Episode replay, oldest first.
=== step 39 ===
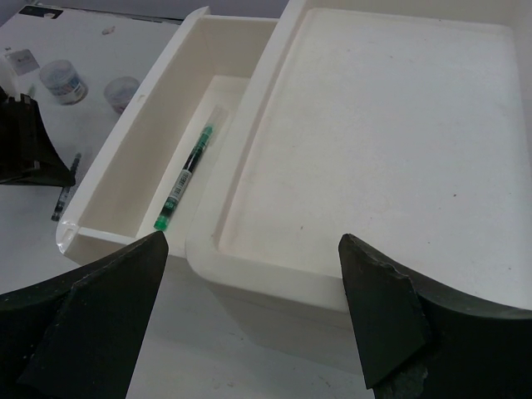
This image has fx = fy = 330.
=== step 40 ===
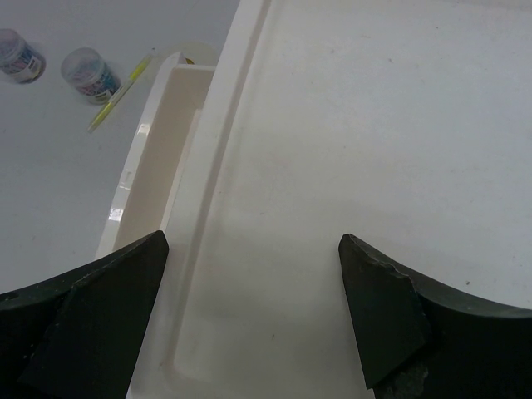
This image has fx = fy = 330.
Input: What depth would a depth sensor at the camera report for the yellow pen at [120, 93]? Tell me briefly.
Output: Depth: 0.49 metres.
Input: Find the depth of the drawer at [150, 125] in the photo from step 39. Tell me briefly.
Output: About 0.27 metres from the camera.
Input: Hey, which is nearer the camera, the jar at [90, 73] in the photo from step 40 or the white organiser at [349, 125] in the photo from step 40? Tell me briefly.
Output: The white organiser, I think.
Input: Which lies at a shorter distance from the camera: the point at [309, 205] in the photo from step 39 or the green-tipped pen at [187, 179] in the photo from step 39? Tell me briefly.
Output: Closer: the point at [309, 205] in the photo from step 39
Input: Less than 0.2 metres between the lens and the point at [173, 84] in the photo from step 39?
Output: nope
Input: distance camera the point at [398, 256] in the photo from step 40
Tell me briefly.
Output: 0.15 metres from the camera.
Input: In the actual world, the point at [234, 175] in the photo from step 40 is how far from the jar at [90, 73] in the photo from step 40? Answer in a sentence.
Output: It comes to 0.40 metres.
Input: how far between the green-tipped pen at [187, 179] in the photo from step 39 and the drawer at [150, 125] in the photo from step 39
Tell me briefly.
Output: About 0.06 metres, straight-line.
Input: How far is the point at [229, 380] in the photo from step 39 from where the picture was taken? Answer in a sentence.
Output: Its depth is about 0.36 metres.
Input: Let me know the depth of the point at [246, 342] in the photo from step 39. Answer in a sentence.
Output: It's about 0.38 metres away.
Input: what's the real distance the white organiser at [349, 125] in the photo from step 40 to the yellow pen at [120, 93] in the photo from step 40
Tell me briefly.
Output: Approximately 0.44 metres.
